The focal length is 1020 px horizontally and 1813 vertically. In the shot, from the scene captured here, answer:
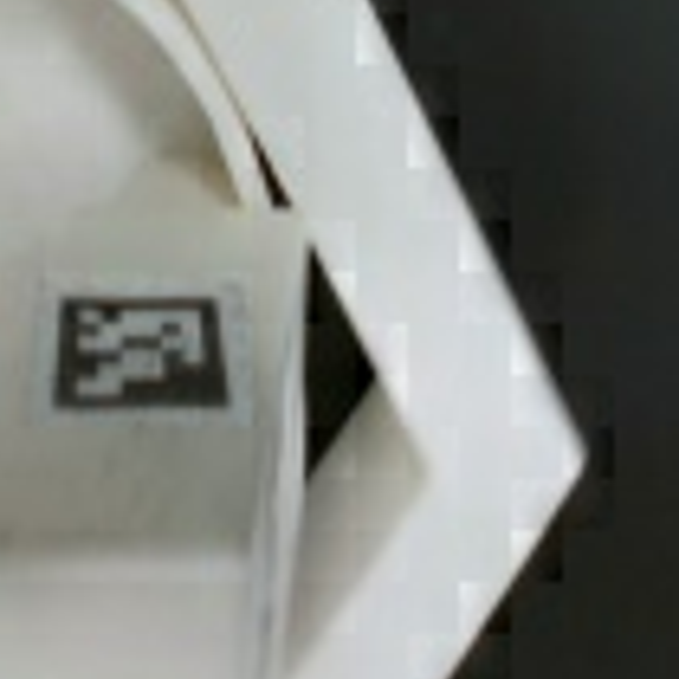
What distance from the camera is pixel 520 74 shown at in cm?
19.3

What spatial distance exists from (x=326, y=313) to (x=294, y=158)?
0.040m

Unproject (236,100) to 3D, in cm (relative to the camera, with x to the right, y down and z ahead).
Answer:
(-1.6, -2.1, 15.6)

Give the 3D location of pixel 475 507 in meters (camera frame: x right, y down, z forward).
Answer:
(0.023, 0.016, 0.177)

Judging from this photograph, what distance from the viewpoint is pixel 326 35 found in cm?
15.4

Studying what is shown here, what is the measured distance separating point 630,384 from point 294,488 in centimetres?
7.9

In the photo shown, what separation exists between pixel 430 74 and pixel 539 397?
0.132 feet

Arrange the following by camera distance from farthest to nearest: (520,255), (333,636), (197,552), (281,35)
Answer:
1. (520,255)
2. (333,636)
3. (281,35)
4. (197,552)

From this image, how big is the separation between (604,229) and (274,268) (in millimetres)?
85

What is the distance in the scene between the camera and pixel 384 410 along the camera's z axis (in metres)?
0.192

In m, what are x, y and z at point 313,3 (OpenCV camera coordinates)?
(-0.004, -0.028, 0.153)

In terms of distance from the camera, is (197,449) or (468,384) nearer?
(197,449)

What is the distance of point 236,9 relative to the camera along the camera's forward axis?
0.494ft

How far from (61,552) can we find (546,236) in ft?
0.416

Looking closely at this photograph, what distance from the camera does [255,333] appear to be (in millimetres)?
130

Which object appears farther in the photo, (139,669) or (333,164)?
(333,164)

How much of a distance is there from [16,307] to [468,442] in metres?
0.079

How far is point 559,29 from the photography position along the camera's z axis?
0.632 ft

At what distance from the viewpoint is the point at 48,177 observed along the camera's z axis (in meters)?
0.173

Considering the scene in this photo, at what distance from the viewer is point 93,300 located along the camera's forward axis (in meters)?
0.132

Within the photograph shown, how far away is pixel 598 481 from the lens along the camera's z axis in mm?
215

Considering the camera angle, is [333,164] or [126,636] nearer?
[126,636]

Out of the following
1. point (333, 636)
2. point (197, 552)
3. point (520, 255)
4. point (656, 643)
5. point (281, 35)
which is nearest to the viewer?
point (197, 552)
